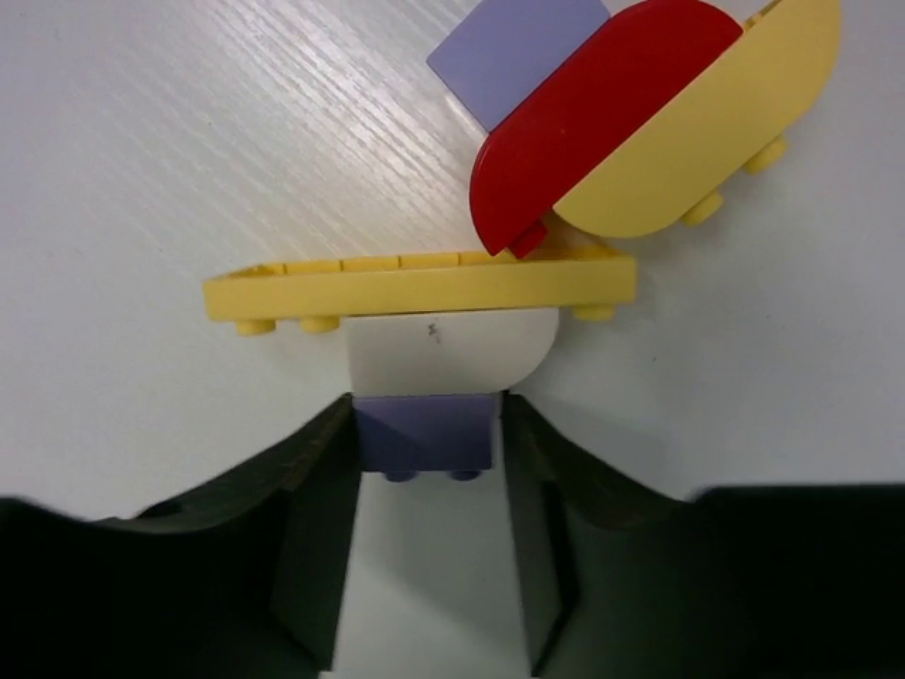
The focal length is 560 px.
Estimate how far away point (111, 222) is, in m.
0.15
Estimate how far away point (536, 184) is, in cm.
11.4
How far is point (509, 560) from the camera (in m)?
0.17
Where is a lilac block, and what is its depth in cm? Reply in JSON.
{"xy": [516, 50], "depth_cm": 10.8}
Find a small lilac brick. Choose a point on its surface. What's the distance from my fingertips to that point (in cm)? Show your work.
Where the fingertips would meet: pixel (432, 409), depth ≈ 14.9 cm
Small lilac brick: pixel (424, 433), depth ≈ 13.5 cm
Ahead = object depth − fingertip depth = 13.5 − 14.9 = -1.4 cm
Right of the fingertips ≈ -0.1 cm
Down from the fingertips ≈ 0.4 cm
Straight-line distance = √(ahead² + right² + down²) = √((-1.4)² + (-0.1)² + 0.4²) = 1.5 cm
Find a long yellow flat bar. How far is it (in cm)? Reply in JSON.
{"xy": [417, 283], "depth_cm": 12.3}
